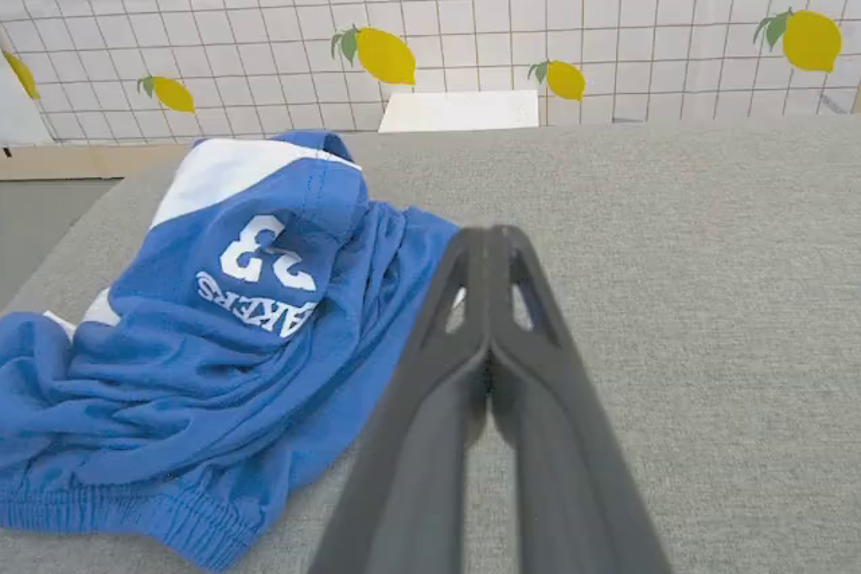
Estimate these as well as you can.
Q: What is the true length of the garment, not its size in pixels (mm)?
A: 173 mm
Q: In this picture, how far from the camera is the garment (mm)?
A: 215 mm
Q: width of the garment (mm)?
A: 108 mm
